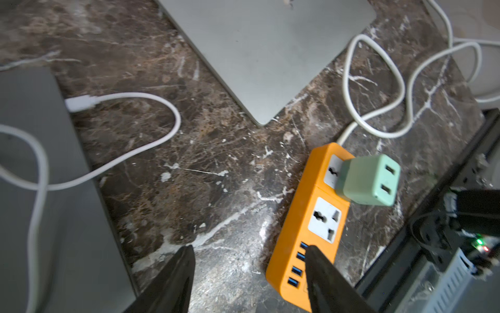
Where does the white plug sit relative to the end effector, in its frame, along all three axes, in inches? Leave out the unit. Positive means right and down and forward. [-5.6, -2.3, 3.6]
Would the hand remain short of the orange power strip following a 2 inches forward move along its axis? yes
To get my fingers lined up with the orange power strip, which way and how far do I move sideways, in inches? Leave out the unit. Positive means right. 2.2
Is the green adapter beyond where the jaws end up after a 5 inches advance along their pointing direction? no
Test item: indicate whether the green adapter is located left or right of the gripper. right
